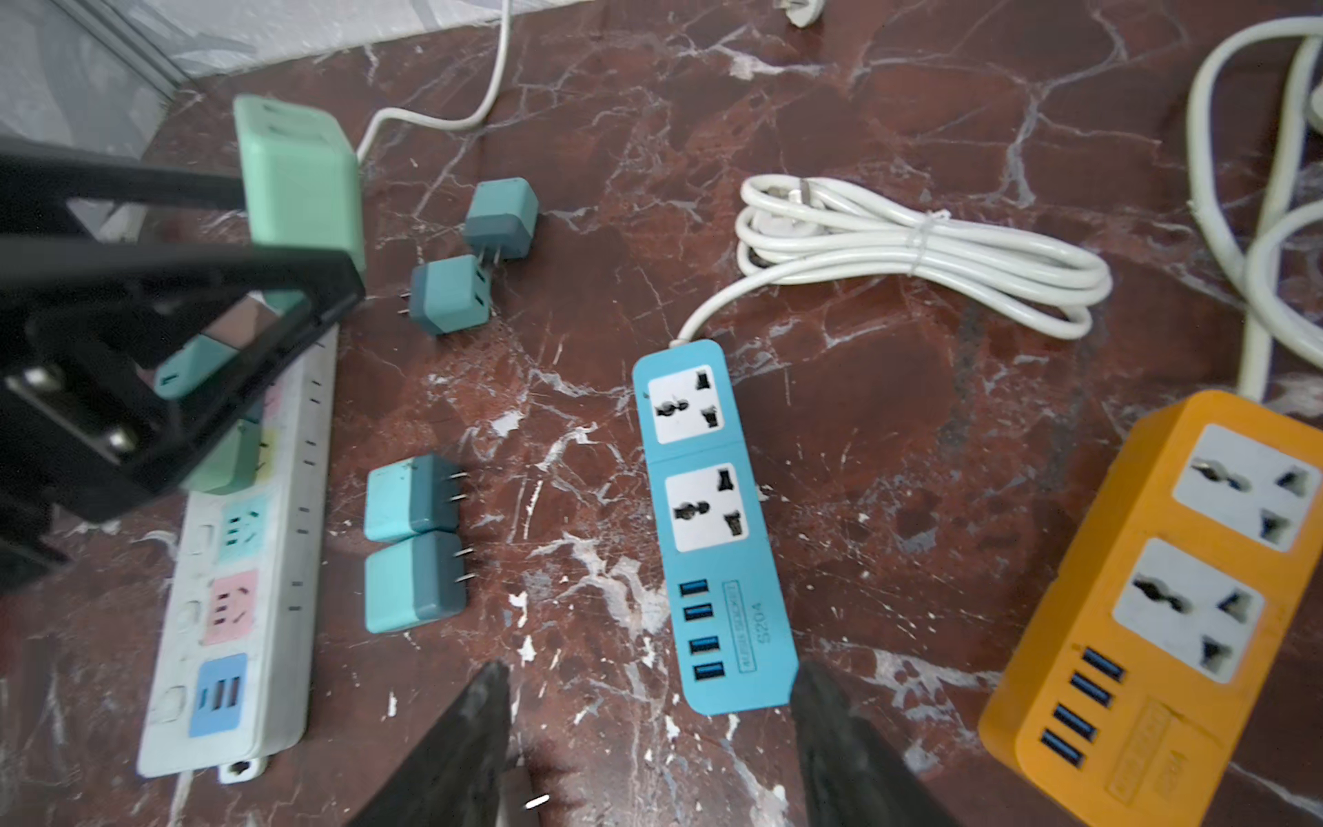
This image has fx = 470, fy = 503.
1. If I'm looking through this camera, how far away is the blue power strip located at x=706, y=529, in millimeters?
215
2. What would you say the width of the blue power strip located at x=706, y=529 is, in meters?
0.048
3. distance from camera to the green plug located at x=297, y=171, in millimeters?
122
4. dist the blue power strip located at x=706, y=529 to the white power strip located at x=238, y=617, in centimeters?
27.0
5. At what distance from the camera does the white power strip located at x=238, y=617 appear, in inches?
10.4
